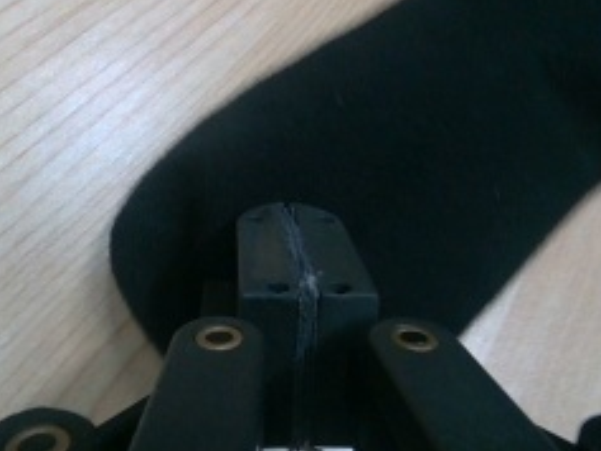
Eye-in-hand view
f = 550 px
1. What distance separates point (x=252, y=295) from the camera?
roughly 77 millimetres
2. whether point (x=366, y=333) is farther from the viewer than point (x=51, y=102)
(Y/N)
N
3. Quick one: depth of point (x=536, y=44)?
roughly 181 millimetres
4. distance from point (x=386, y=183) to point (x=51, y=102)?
roughly 80 millimetres
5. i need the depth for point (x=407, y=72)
roughly 158 millimetres
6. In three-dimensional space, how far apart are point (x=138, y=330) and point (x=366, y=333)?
roughly 46 millimetres
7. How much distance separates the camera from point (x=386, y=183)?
roughly 137 millimetres
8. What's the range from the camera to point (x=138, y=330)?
roughly 101 millimetres
